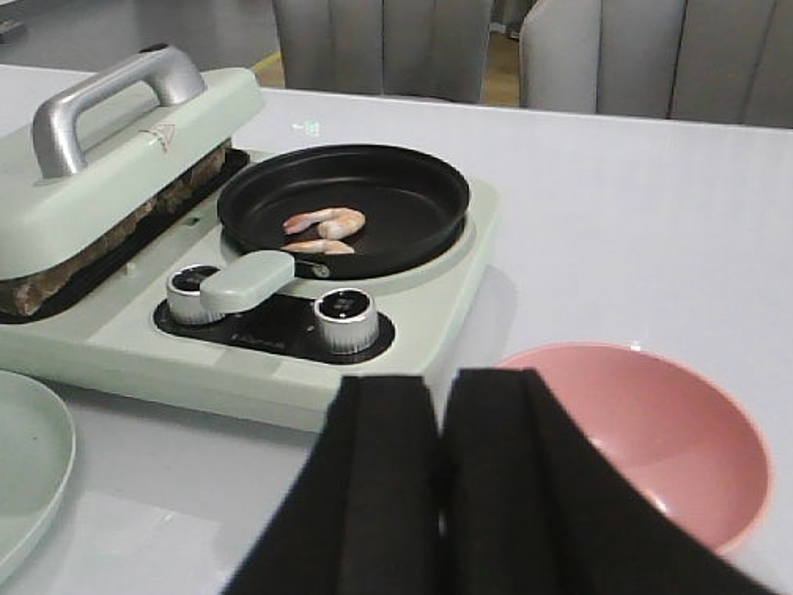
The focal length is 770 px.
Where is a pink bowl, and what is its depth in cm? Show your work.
Pixel: (666, 427)
Edge pixels: (572, 343), (763, 515)
Size in the image = √((763 - 572)² + (515 - 343)²) = 257 px
Physical size ≈ 12.0 cm
Depth = focal length · physical size / size in the image = 770 · 12.0 / 257 = 36.0 cm
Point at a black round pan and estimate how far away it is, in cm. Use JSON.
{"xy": [411, 194], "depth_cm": 55.7}
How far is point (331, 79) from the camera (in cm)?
178.2
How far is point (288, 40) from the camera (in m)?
1.70
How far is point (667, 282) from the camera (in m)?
0.56
